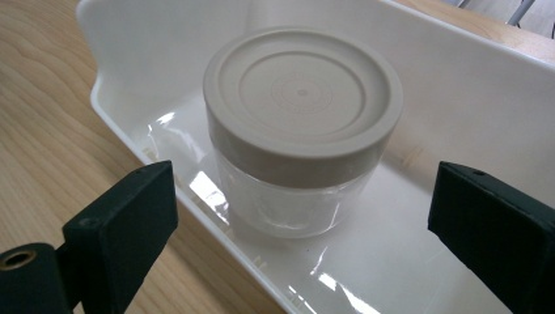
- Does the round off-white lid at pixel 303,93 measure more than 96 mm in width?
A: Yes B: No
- B: No
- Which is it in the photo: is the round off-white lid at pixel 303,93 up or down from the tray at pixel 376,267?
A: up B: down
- A: up
